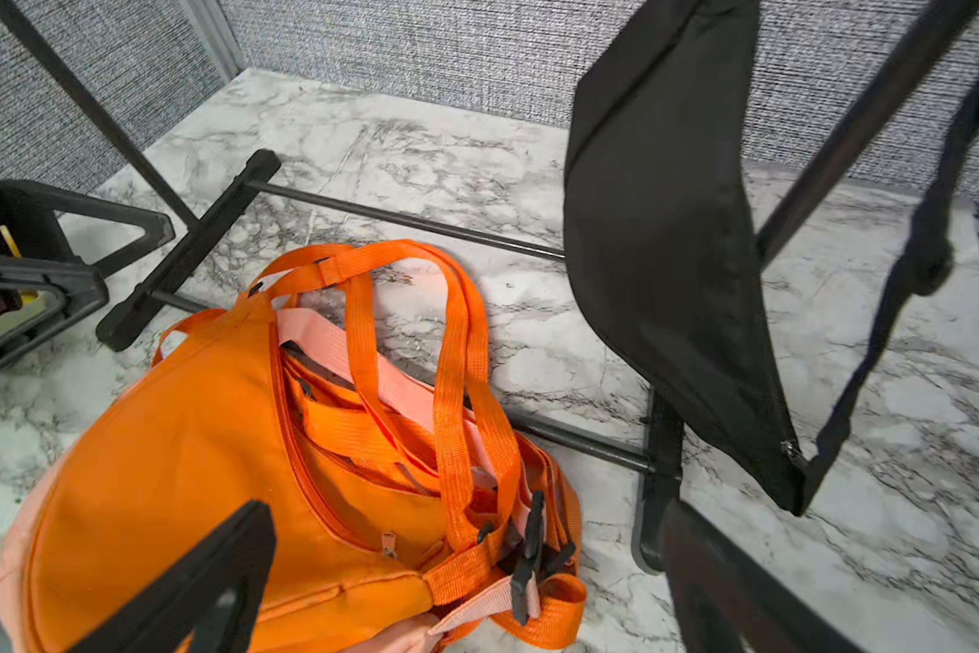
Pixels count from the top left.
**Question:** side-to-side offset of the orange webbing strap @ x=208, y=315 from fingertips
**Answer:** For the orange webbing strap @ x=208, y=315: 275 millimetres to the left.

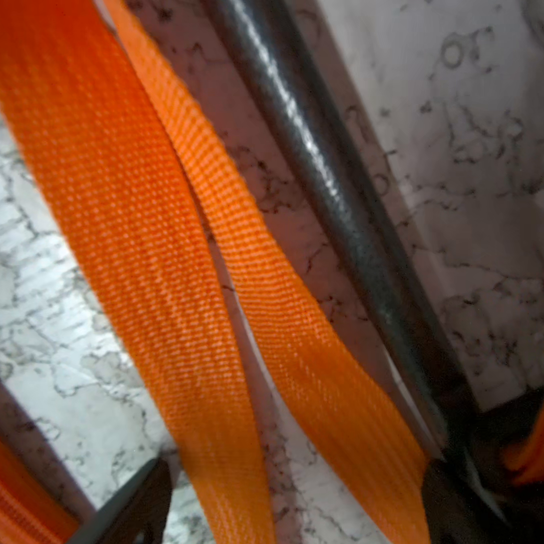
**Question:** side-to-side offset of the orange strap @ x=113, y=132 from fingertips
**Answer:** For the orange strap @ x=113, y=132: 39 millimetres to the left.

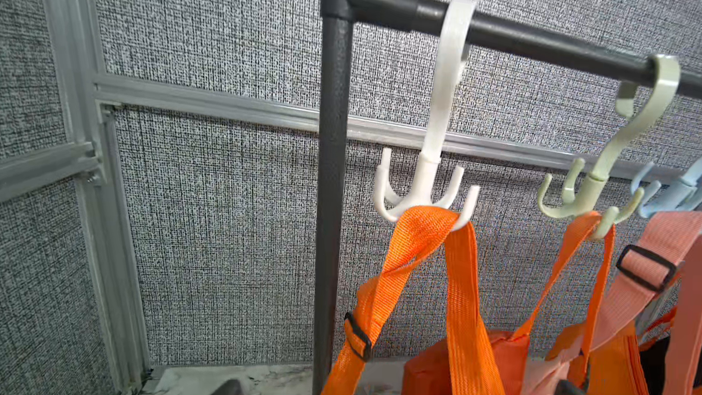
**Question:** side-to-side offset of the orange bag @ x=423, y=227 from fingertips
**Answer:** For the orange bag @ x=423, y=227: 21 millimetres to the right.

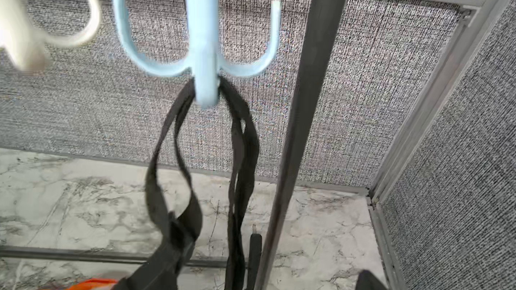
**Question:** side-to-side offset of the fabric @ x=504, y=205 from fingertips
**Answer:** For the fabric @ x=504, y=205: 345 millimetres to the right.

